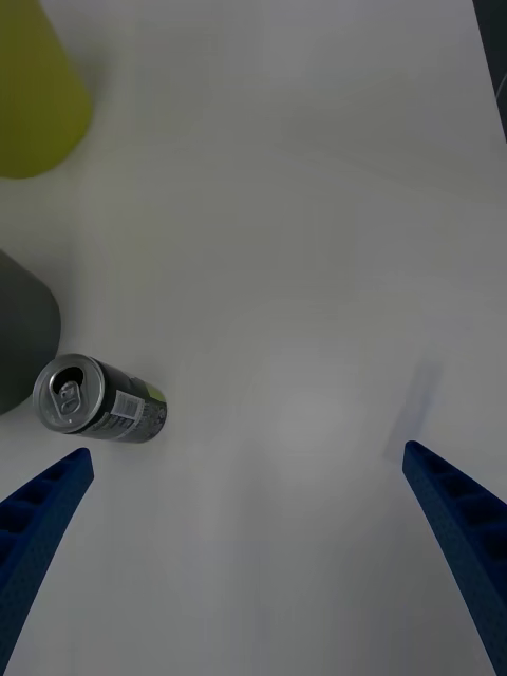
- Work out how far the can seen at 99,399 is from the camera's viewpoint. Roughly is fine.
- 27cm
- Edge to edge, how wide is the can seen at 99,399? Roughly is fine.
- 5cm
